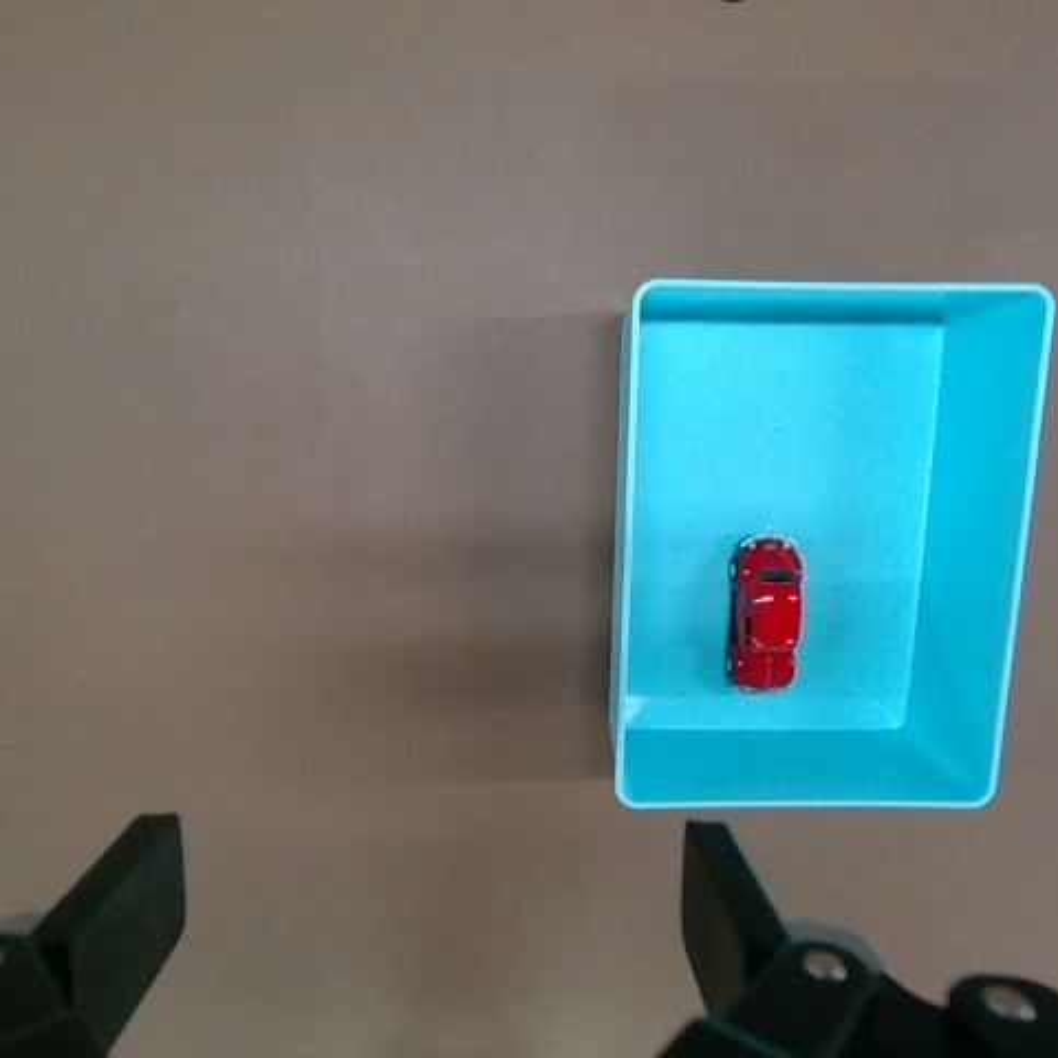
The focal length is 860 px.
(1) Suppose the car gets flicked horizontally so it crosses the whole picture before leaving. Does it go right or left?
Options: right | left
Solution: left
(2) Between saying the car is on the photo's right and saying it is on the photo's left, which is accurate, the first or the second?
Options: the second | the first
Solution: the first
